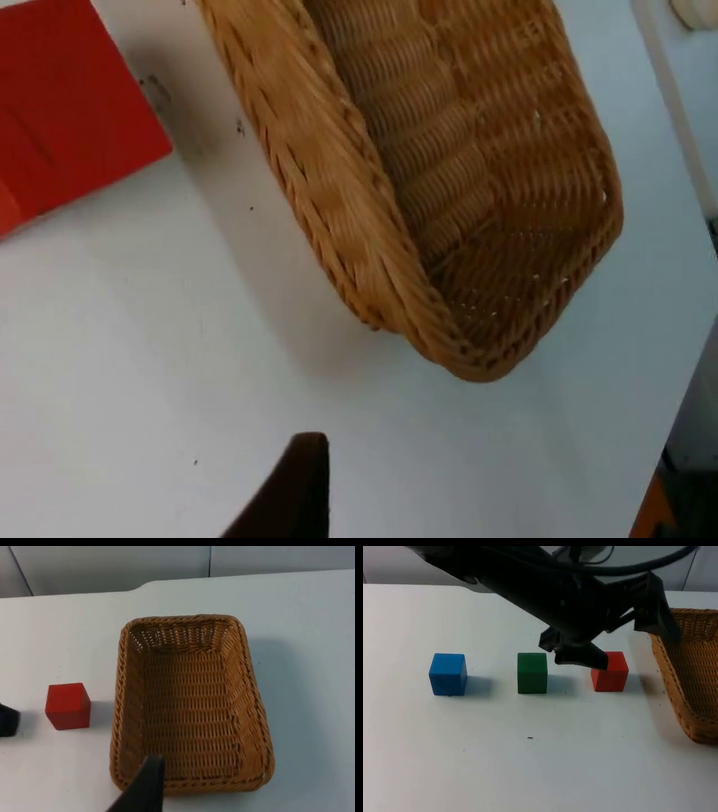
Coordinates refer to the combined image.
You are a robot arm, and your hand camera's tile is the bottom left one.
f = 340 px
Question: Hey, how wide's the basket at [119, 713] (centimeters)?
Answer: 20.0 centimeters

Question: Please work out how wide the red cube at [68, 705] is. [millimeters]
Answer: 69 millimeters

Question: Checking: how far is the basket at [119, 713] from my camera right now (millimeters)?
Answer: 457 millimeters

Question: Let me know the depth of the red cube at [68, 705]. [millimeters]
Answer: 479 millimeters

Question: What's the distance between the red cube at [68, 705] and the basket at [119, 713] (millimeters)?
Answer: 79 millimeters

